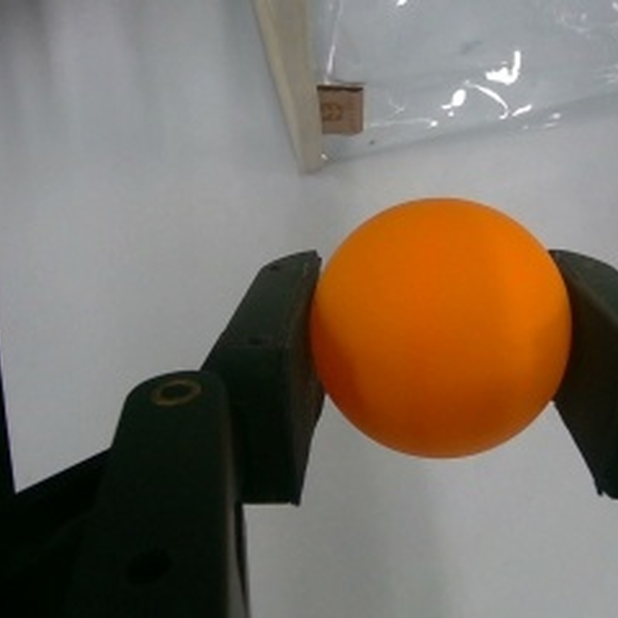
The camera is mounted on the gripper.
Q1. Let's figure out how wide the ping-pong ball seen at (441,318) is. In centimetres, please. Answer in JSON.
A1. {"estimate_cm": 4.2}

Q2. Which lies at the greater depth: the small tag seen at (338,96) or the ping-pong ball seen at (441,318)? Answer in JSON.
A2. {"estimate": "small tag"}

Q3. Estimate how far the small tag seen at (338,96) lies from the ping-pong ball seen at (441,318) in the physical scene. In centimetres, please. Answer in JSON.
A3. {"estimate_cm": 15.2}

